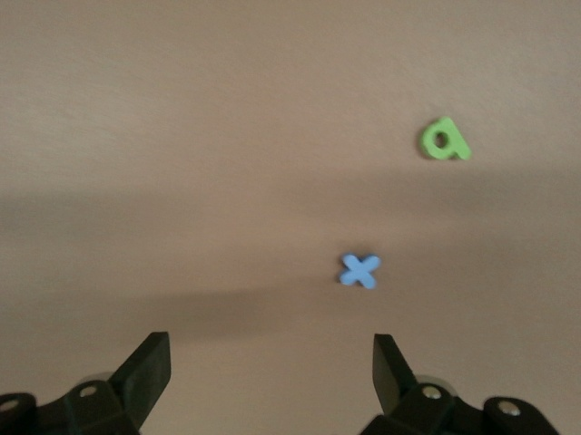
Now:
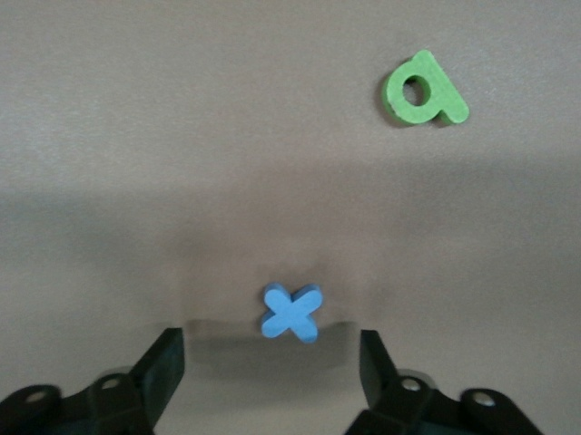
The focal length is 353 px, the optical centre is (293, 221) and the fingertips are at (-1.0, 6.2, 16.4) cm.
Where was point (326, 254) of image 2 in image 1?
[381, 234]
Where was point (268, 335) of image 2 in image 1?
[345, 283]
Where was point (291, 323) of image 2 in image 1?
[359, 276]
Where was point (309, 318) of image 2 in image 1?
[371, 274]
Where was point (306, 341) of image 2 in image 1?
[368, 287]
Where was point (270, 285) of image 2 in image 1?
[346, 253]
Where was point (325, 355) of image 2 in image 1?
[381, 298]
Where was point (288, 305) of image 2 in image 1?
[358, 265]
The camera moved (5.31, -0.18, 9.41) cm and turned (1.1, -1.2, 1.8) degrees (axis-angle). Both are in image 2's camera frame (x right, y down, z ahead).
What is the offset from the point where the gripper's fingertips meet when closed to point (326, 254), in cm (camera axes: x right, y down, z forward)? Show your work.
In image 1: (381, 234)
Lens distortion: small
Without the rotation = (381, 234) rotated by (-1.1, 1.2, -1.8) degrees = (389, 238)
Parallax in x = 389 - 326 = 63 px
Pixels from centre = 389 - 293 = 96 px
Depth = (focal length × move right - pixels from centre × move ahead) / parallax = (353 × 5.31 - 96 × 9.41) / 63 = (1874.43 - 903.36) / 63 = 971.07 / 63 = 15.4 cm
Right of the camera = (x - centre x) × depth / focal length = (326 - 293) × 15.4 / 353 = 1.4 cm
Down from the camera = (y - centre y) × depth / focal length = (254 - 221) × 15.4 / 353 = 1.4 cm
From the fingertips = (right, down, depth) - fingertips = (1.4, 1.4, 15.4) - (-1.0, 6.2, 16.4) = (2.4, -4.8, -1.0) cm
Between the fingers? no
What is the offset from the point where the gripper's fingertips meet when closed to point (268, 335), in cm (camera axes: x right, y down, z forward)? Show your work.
In image 1: (345, 283)
Lens distortion: small
Without the rotation = (345, 283) rotated by (-1.1, 1.2, -1.8) degrees = (355, 288)
Parallax in x = 355 - 268 = 87 px
Pixels from centre = 355 - 293 = 62 px
Depth = (focal length × move right - pixels from centre × move ahead) / parallax = (353 × 5.31 - 62 × 9.41) / 87 = (1874.43 - 583.42) / 87 = 1291.01 / 87 = 14.8 cm
Right of the camera = (x - centre x) × depth / focal length = (268 - 293) × 14.8 / 353 = -1.0 cm
Down from the camera = (y - centre y) × depth / focal length = (335 - 221) × 14.8 / 353 = 4.8 cm
From the fingertips = (right, down, depth) - fingertips = (-1.0, 4.8, 14.8) - (-1.0, 6.2, 16.4) = (0.0, -1.4, -1.6) cm
Between the fingers? maybe
